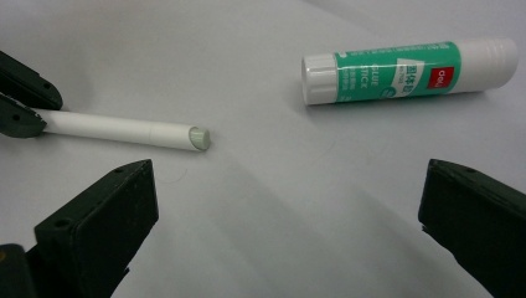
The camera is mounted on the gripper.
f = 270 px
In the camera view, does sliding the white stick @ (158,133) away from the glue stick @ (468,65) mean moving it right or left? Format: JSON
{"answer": "left"}
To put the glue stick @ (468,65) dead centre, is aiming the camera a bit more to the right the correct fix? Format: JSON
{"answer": "yes"}
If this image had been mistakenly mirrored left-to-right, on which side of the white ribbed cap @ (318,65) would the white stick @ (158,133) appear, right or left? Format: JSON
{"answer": "right"}
